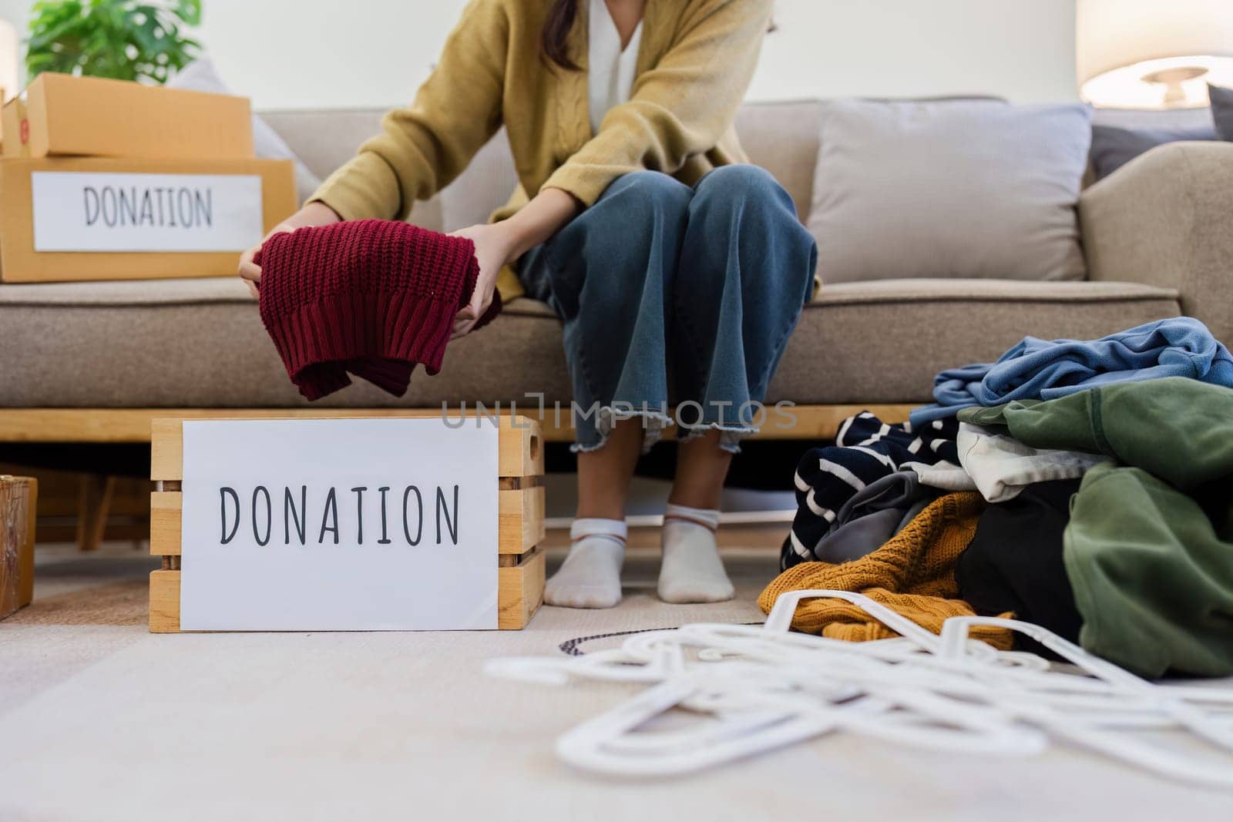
the blue jeans at (676, 301) width - 0.37 m
the wooden donation crate at (508, 517) end-to-end length - 0.39 m
the blue jeans at (676, 301)/the gray throw pillow at (949, 191) farther from lens - The gray throw pillow
the wooden donation crate at (508, 517) depth - 1.21 m
the gray throw pillow at (949, 191) size along longest axis - 0.42 m
range to the white ankle sock at (692, 557) - 1.38 m
